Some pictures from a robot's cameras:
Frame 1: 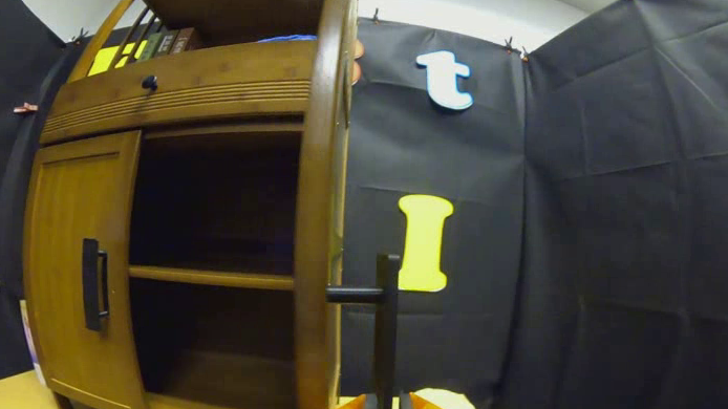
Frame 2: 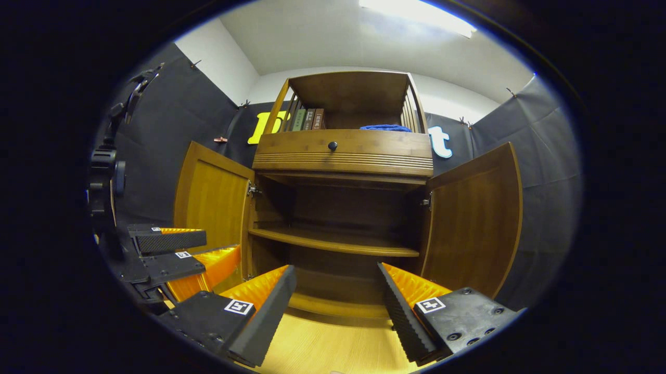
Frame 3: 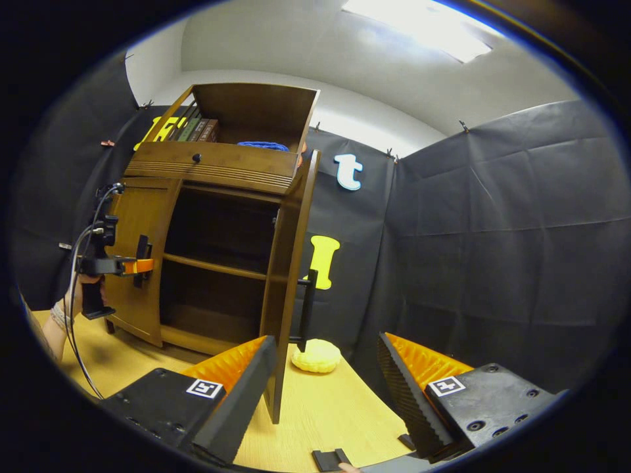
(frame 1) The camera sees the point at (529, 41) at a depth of 120.5 cm.
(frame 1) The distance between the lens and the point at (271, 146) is 50.2 cm.
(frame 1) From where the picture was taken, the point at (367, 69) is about 106.4 cm away.
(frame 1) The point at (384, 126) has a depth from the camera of 103.0 cm.
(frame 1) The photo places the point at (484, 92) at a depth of 109.9 cm.
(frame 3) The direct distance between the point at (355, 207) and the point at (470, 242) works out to 69.1 cm.
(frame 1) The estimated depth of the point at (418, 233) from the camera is 99.8 cm.
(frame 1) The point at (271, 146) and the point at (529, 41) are 132.9 cm apart.
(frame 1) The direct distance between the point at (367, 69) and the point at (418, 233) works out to 64.1 cm.
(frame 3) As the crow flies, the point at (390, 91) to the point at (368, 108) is 39.5 cm.
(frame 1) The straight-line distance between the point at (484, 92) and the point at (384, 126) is 41.0 cm.
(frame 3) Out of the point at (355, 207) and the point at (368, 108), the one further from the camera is the point at (368, 108).
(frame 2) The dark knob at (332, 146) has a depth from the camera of 45.2 cm.
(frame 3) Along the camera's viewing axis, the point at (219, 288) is 84.5 cm out.
